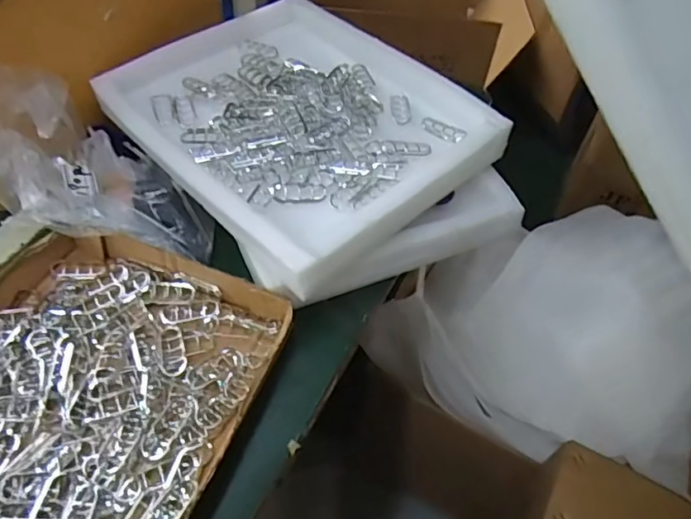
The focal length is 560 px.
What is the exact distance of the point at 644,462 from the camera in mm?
842

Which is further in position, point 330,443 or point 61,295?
point 330,443

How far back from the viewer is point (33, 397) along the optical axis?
45.6cm

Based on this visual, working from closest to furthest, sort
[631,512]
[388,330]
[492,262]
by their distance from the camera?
[631,512] < [388,330] < [492,262]

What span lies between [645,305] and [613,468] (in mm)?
273

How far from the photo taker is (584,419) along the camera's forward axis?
897mm

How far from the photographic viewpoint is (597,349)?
889 millimetres

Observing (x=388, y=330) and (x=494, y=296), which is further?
(x=494, y=296)

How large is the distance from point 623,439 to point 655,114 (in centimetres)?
65.8

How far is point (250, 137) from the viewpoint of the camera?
1.878ft

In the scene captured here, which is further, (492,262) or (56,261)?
(492,262)

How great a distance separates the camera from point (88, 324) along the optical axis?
1.647ft

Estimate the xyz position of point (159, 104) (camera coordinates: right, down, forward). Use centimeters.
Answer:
(-20.0, -16.6, 60.2)

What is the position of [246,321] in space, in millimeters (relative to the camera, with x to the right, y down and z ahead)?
(-91, 57, 519)

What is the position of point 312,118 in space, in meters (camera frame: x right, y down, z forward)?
(-0.034, -0.146, 0.579)

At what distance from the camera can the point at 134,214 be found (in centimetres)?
54.7

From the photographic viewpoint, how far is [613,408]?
2.866 feet

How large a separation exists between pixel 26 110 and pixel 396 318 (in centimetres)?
56.0

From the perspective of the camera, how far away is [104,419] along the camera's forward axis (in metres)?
0.451

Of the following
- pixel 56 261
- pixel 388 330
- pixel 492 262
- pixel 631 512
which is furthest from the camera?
pixel 492 262

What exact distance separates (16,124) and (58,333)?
0.668 ft

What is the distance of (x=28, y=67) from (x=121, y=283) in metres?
0.219

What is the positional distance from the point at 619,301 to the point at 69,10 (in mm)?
825
